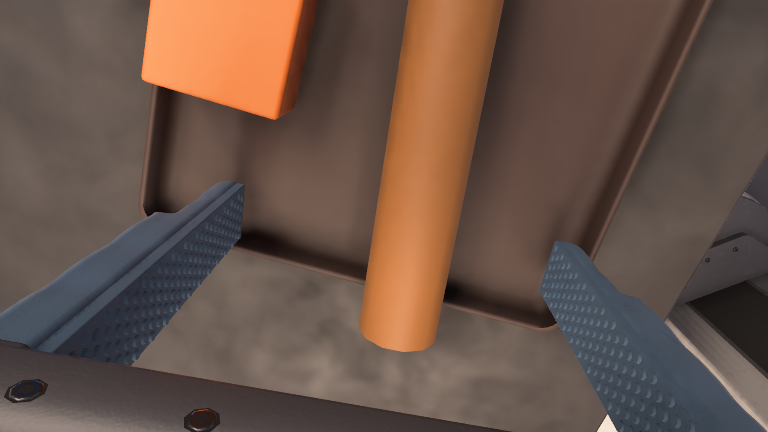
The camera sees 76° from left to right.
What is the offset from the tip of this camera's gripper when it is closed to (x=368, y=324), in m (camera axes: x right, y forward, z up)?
(-0.011, -0.017, -0.032)

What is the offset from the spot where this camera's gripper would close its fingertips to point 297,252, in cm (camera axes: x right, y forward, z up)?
(-4.4, 1.3, -0.7)

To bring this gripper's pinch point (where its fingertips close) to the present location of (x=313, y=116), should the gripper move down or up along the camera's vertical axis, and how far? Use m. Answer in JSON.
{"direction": "up", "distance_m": 0.051}

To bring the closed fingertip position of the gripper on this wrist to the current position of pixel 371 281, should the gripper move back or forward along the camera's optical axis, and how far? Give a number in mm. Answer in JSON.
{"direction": "back", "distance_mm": 19}

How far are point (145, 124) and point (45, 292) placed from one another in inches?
4.87

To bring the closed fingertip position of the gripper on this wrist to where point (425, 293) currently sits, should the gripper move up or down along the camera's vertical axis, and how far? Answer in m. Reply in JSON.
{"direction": "down", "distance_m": 0.019}

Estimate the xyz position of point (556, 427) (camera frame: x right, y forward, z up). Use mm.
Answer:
(90, 257, -110)

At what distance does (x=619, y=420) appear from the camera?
13.5cm

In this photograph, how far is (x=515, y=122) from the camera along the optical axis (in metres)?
0.20

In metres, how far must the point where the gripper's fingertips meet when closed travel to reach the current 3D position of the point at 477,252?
0.04

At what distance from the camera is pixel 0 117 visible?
21.5 cm

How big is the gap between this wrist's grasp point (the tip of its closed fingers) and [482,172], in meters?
0.05

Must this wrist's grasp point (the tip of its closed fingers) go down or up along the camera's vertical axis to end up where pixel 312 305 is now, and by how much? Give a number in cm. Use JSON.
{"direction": "down", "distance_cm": 3.4}

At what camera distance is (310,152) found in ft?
0.69

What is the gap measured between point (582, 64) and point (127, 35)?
18.4 centimetres

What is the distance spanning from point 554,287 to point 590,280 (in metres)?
0.03

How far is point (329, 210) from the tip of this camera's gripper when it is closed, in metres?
0.03

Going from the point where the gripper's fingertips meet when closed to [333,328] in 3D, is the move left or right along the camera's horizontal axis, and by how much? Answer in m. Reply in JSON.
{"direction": "left", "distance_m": 0.030}

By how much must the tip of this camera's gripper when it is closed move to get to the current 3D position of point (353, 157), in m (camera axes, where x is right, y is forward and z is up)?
(-0.018, 0.004, 0.034)

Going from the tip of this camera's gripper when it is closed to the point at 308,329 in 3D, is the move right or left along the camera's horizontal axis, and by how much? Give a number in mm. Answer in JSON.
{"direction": "left", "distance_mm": 42}
